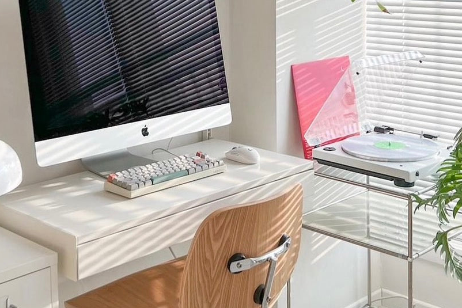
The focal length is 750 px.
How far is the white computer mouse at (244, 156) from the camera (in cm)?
236.7
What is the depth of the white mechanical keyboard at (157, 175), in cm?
210.5
